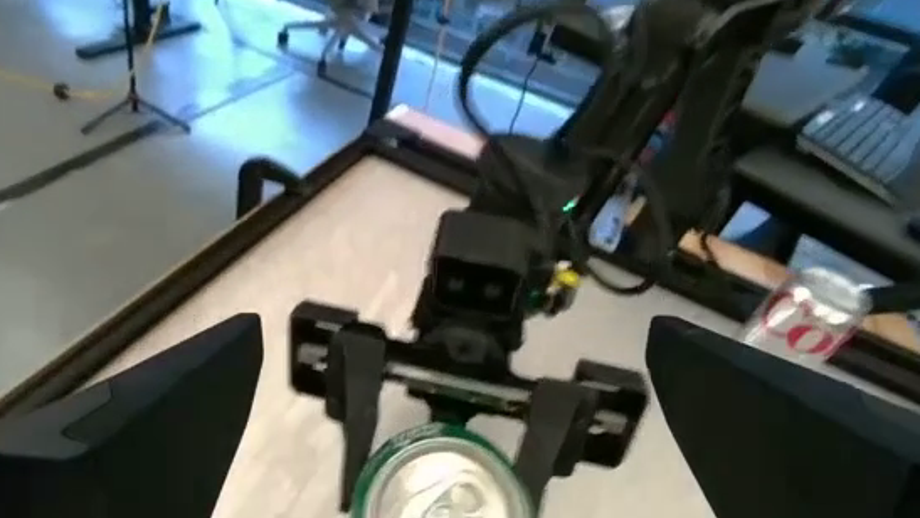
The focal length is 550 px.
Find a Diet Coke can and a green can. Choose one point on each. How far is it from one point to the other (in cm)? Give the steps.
Diet Coke can: at (806, 322), depth ≈ 46.0 cm
Green can: at (439, 490), depth ≈ 18.9 cm
Gap in the image plane ≈ 34.0 cm
Depth gap = 46.0 - 18.9 = 27.1 cm
Total distance = √(gap in the image plane² + depth gap²) = √(34.0² + 27.1²) = 43.5 cm
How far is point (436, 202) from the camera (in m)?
0.659
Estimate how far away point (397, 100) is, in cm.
269.9
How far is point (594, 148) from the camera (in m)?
0.328
